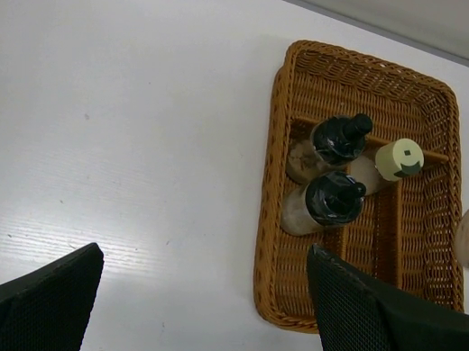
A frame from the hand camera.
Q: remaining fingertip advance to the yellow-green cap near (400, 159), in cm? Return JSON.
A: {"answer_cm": 24.1}
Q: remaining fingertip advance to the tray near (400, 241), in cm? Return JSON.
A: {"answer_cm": 18.8}
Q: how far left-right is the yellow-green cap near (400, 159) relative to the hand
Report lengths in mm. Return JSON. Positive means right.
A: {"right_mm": 229}
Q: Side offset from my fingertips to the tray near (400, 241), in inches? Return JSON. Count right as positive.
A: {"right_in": 9.9}
